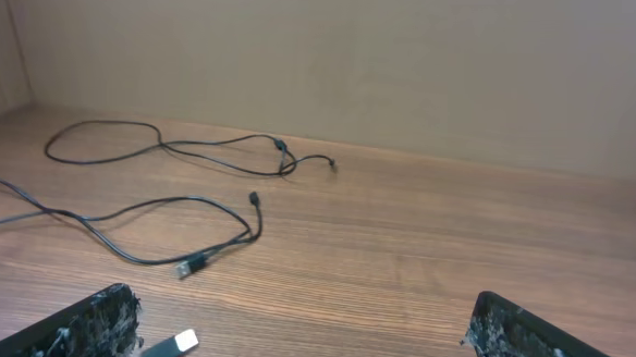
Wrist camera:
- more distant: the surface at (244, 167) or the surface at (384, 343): The surface at (244, 167).
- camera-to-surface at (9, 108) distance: 56.7 cm.
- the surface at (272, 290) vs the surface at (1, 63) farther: The surface at (1, 63).
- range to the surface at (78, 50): 57.6 cm.
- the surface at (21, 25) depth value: 56.1 cm.
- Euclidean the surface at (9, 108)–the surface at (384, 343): 68.2 cm.
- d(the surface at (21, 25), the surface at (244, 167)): 45.1 cm.
